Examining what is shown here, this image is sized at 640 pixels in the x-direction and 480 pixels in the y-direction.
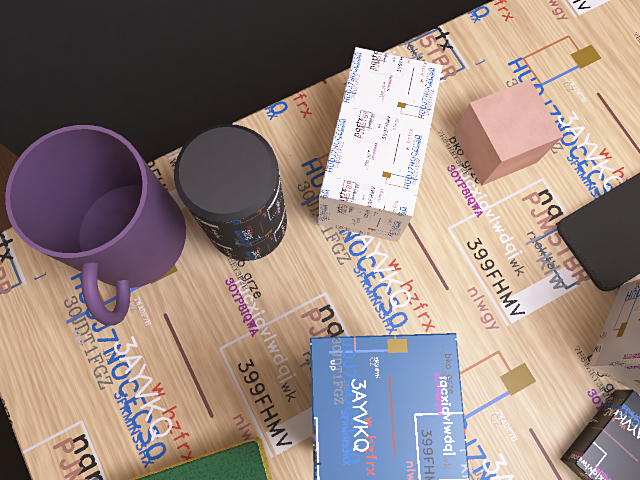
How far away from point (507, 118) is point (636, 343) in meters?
0.188

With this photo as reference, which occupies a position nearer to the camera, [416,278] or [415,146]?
[415,146]

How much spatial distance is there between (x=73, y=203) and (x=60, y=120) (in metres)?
0.402

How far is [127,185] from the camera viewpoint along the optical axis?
46.9 centimetres

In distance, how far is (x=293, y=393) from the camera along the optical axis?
433 mm

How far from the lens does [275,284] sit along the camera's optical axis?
0.455 meters

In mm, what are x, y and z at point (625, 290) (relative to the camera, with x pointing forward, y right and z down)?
(443, 243, 40)

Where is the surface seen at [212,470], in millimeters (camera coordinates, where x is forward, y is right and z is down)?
(385, -74, 159)

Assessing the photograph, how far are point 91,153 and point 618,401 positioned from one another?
42.9cm

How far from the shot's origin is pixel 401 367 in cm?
25.6

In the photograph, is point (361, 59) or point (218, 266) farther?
point (218, 266)

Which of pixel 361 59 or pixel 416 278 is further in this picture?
pixel 416 278

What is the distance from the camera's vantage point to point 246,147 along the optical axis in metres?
0.353

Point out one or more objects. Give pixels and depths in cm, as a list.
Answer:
- can (233,190): 34.6 cm
- mug (91,207): 46.5 cm

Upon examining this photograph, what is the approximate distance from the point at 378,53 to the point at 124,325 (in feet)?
0.955

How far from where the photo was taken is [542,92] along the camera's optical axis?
500 mm

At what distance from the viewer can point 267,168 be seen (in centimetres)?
34.9

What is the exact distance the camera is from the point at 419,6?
3.208 ft
